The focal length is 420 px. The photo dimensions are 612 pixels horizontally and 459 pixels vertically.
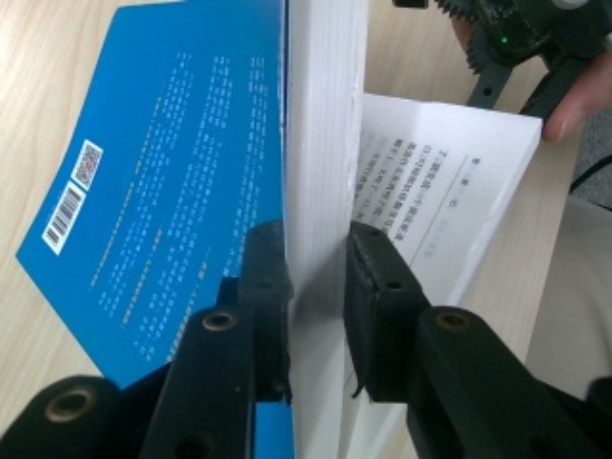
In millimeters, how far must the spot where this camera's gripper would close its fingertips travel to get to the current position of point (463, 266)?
55

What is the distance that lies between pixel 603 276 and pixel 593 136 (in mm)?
839

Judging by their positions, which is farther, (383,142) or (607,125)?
(607,125)

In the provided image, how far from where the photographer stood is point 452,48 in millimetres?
310

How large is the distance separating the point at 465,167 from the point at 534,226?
17.2 cm

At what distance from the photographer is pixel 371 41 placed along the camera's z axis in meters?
0.309

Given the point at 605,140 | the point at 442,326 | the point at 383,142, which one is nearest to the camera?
the point at 442,326

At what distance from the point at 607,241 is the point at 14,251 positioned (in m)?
0.478

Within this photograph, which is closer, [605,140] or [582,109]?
[582,109]

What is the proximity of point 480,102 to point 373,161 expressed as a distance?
0.054 meters

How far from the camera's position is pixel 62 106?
293 millimetres

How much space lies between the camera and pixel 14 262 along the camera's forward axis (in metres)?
0.273

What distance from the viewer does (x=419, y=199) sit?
151 millimetres

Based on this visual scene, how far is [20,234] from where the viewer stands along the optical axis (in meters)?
0.277

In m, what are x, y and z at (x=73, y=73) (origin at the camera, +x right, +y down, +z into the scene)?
(-0.175, -0.118, 0.297)

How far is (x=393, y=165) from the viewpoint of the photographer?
0.160 m

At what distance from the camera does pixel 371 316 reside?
0.078 meters

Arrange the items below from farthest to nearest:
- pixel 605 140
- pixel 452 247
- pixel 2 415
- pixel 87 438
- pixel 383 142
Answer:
pixel 605 140 > pixel 2 415 > pixel 383 142 > pixel 452 247 > pixel 87 438

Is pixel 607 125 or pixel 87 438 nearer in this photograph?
pixel 87 438

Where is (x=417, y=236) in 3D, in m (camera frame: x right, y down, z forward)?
(0.038, 0.002, 0.146)

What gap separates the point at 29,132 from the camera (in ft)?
0.948

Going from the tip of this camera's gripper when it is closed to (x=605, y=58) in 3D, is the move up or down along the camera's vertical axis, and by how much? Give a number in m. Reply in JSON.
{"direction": "up", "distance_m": 0.073}

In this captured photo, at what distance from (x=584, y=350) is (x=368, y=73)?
285mm

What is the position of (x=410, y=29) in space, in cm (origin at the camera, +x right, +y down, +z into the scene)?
(7.6, -14.8, 31.1)

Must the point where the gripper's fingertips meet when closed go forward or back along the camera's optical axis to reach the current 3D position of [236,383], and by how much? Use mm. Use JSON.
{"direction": "back", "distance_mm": 57}

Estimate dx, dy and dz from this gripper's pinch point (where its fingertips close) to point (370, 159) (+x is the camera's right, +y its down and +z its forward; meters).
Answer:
(0.024, -0.034, 0.052)

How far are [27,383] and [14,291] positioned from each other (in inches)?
2.47
